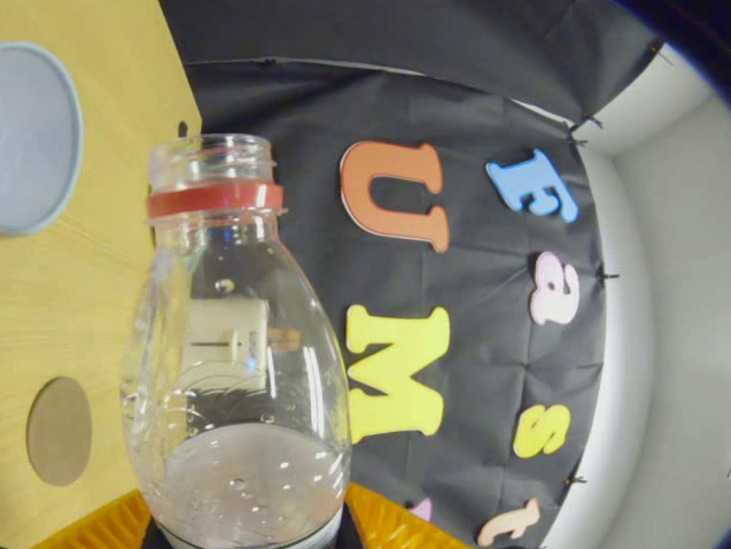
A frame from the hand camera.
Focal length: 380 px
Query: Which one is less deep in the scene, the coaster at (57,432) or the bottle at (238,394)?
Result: the bottle
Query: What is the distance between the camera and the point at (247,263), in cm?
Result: 8.1 cm
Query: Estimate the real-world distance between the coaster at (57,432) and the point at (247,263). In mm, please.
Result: 316 mm
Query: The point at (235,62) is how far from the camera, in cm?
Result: 86.1 cm
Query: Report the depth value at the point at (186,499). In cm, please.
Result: 6.7 cm
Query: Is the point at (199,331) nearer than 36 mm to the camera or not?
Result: no
